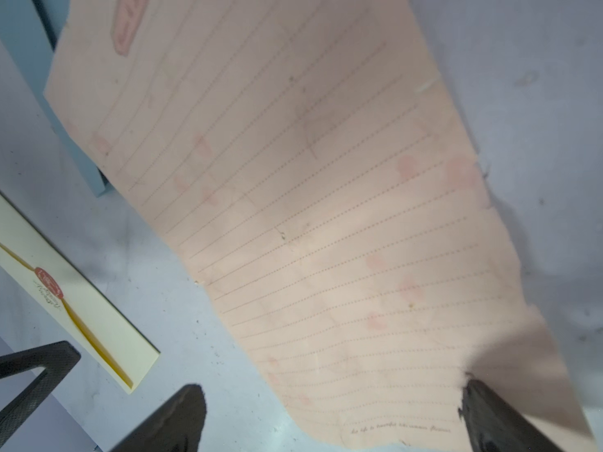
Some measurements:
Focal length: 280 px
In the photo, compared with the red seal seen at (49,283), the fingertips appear lower.
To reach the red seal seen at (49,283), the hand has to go left.
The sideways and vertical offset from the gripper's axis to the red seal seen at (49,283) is 23.8 centimeters to the left and 4.7 centimeters down.
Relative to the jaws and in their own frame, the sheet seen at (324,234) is 0.3 centimeters to the left, 4.4 centimeters up and 3.0 centimeters forward.
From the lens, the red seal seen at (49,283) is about 23.3 centimeters away.
